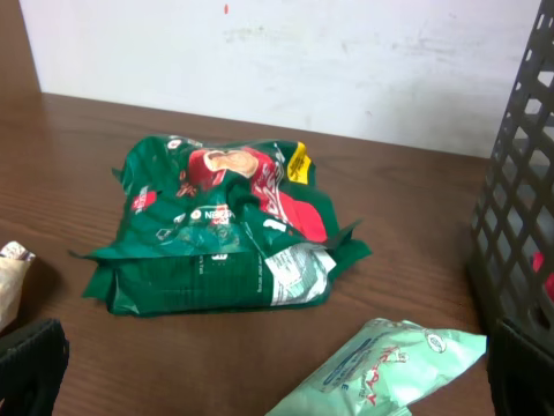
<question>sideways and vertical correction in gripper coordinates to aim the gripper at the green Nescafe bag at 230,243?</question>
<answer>You'd move 1.2 centimeters left and 7.1 centimeters down.</answer>
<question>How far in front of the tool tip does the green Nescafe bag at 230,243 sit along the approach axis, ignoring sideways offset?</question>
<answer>The green Nescafe bag at 230,243 is 16.5 centimeters ahead.</answer>
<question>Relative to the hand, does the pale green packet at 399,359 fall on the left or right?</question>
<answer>Right, no doubt.</answer>
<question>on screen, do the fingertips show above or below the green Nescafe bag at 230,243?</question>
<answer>In the shot, the fingertips are below the green Nescafe bag at 230,243.</answer>
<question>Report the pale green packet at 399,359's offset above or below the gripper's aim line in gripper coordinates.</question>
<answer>Move 10.0 centimeters down.</answer>
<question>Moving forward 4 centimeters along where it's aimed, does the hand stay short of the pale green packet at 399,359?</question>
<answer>Yes</answer>
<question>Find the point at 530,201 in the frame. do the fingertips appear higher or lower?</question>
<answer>The fingertips are lower in the frame.</answer>
